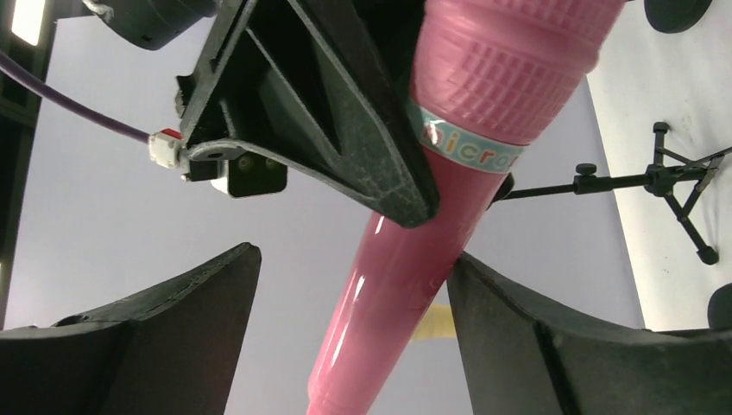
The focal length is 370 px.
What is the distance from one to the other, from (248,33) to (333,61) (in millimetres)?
34

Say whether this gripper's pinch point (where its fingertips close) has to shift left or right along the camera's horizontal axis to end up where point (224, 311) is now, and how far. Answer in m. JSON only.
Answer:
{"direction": "left", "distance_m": 0.038}

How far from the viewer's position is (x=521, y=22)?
8.0 cm

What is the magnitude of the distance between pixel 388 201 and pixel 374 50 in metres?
0.041

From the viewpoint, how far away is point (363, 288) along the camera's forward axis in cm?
12.3

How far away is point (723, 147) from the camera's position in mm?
421

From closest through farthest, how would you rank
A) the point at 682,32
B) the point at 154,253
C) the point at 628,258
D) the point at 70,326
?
the point at 70,326 < the point at 682,32 < the point at 628,258 < the point at 154,253

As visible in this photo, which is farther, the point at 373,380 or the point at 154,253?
the point at 154,253

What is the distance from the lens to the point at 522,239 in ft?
2.251

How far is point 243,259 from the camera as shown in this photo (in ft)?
0.433

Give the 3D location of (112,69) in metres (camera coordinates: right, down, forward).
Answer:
(-0.540, -0.306, 0.794)

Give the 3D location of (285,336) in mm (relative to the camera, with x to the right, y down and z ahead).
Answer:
(-145, 229, 685)

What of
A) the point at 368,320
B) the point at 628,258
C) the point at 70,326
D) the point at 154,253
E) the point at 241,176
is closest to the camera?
the point at 70,326

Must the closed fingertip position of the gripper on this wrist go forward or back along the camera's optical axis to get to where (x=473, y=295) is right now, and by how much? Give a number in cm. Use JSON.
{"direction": "back", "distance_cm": 3.7}

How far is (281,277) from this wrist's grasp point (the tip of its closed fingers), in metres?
0.584

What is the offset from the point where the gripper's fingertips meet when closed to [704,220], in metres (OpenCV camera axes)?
(0.431, -0.006, 0.311)

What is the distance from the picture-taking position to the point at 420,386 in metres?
0.658

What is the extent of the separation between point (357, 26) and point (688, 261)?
23.62 inches

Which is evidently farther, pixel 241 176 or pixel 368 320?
pixel 241 176

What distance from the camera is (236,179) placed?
21.2 centimetres

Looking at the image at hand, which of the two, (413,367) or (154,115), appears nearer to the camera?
(413,367)

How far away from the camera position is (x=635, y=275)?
0.625 metres

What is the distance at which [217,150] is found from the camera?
0.158m

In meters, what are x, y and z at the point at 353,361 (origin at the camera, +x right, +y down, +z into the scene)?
(-0.004, 0.054, 0.134)

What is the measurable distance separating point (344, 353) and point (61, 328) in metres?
0.089

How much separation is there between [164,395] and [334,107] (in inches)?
3.40
